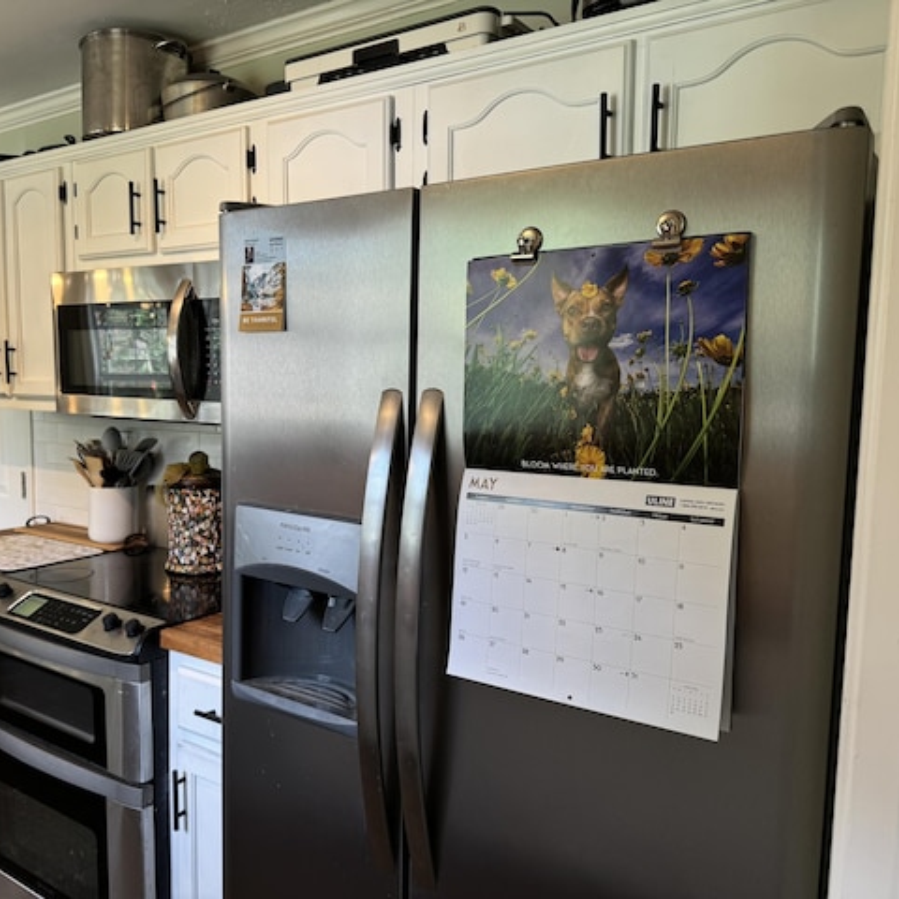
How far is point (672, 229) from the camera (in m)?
0.969
